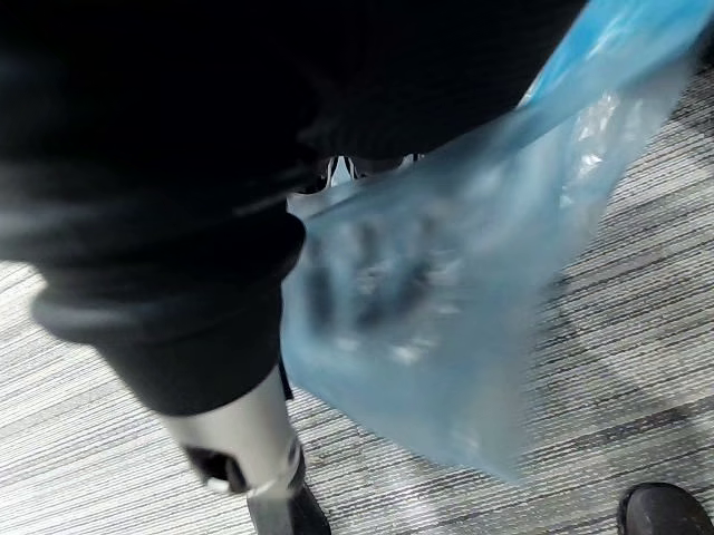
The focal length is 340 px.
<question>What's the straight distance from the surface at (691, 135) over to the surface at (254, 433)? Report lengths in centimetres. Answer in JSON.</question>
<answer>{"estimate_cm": 49.5}</answer>
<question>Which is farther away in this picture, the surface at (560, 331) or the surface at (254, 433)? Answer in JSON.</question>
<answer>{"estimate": "surface at (560, 331)"}</answer>
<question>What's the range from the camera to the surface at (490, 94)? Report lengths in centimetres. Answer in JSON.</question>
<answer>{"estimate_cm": 6.6}</answer>
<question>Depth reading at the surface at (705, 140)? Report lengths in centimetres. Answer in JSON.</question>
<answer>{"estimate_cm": 33.4}</answer>
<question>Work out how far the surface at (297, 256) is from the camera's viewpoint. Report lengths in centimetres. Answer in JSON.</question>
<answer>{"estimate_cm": 6.4}</answer>
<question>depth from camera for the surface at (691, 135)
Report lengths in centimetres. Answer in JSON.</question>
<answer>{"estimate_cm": 33.9}</answer>
